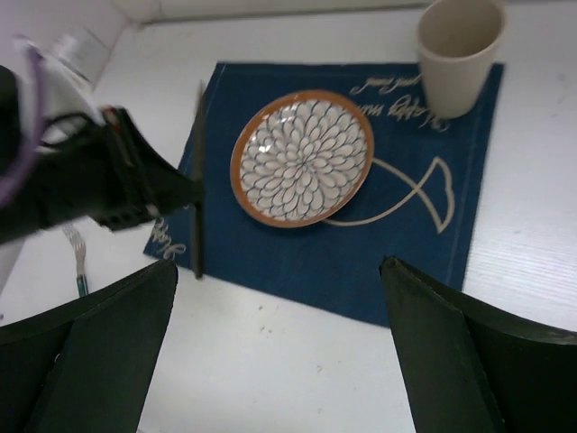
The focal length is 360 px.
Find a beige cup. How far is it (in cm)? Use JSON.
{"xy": [460, 32], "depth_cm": 40.0}
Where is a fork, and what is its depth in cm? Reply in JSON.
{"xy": [77, 243], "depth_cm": 63.5}
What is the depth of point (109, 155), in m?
0.265
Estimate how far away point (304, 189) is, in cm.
49.9
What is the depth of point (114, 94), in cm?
73.3
